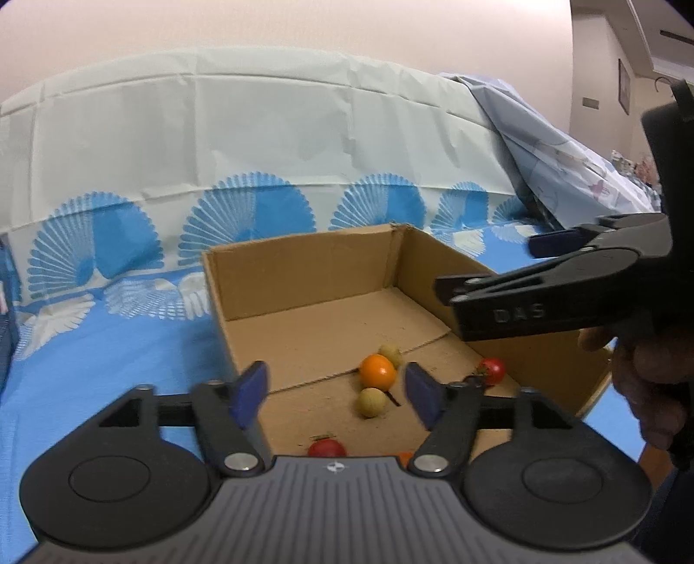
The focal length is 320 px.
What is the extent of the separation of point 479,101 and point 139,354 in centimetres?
105.5

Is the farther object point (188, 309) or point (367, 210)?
point (367, 210)

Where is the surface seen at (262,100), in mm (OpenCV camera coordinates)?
(-142, -354, 517)

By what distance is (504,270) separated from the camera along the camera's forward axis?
0.643m

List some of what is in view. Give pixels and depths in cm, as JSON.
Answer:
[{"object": "box", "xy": [304, 269], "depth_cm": 41.0}, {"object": "orange", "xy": [378, 370], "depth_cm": 31.0}]

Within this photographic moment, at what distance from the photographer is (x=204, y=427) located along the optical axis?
72 mm

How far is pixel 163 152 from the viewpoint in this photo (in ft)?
1.493

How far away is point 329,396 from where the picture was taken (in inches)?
12.21

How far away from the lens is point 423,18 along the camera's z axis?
730 millimetres

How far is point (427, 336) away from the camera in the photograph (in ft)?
1.290

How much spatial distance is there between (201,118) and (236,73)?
0.367 ft

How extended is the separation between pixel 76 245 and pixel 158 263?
0.527 feet

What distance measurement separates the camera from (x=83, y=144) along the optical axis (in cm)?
37.0

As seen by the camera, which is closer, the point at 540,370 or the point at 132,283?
the point at 540,370

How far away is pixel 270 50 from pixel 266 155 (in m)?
0.227

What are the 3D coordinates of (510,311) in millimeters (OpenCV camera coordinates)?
(72, 9, 122)

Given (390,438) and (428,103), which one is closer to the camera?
(390,438)

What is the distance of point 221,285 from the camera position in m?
0.366
